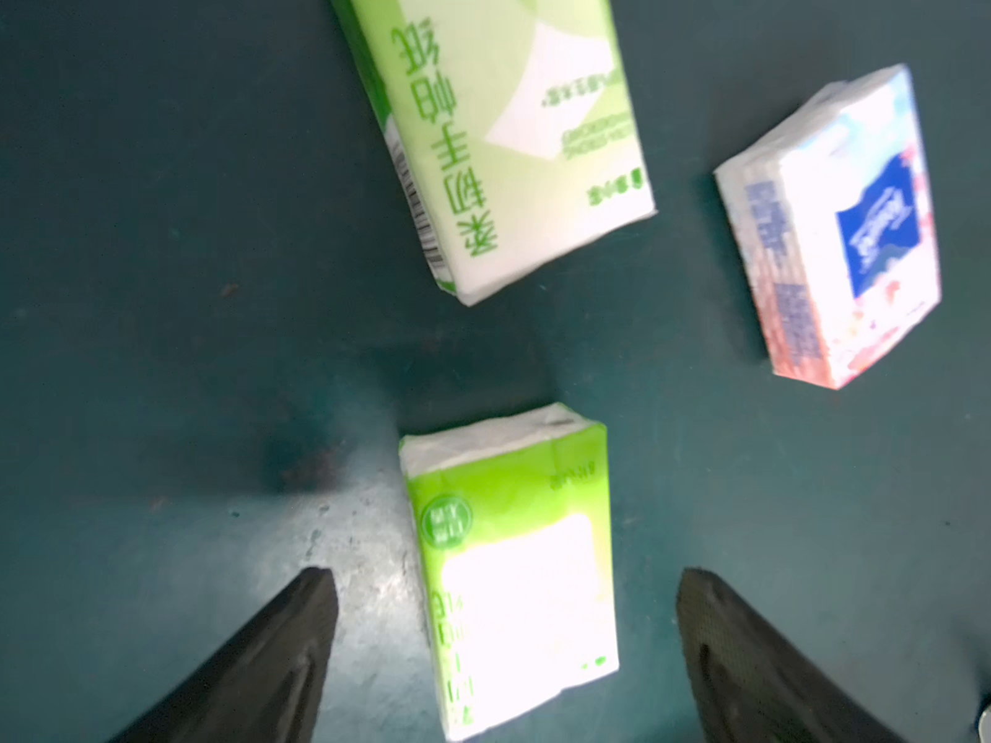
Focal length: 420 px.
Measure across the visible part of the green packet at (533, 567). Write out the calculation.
Actual span ≈ 4.9 cm
Edges: (425, 584), (611, 555)
Apparent span = √((611 - 425)² + (584 - 555)²) = 188 px
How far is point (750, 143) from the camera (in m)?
0.132
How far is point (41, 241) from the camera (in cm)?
8.3
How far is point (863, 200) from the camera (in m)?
0.118
